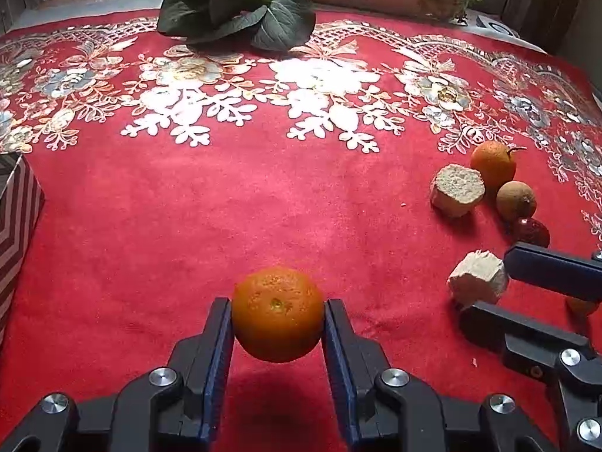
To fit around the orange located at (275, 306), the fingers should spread 28 millimetres.
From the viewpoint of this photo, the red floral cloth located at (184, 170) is 200 millimetres away.
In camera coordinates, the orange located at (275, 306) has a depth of 107 millimetres.
